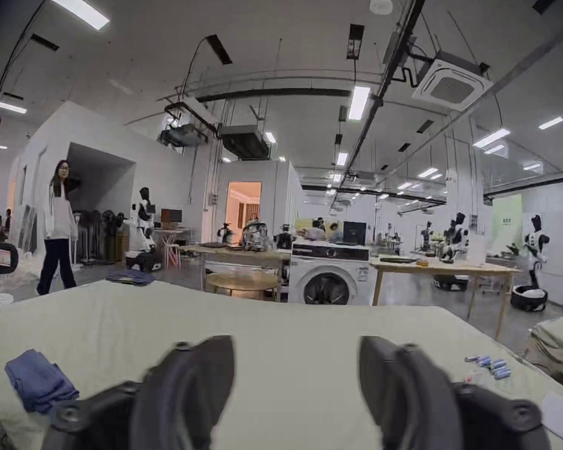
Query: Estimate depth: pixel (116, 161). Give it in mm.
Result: I'd say 4086 mm.
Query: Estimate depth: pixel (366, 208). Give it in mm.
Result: I'd say 8511 mm.
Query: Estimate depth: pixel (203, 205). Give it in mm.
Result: I'd say 6234 mm.
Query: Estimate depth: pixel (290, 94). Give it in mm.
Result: I'd say 3912 mm.
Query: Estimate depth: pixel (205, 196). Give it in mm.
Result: I'd say 6271 mm.
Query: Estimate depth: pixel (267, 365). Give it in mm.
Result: I'd say 510 mm.
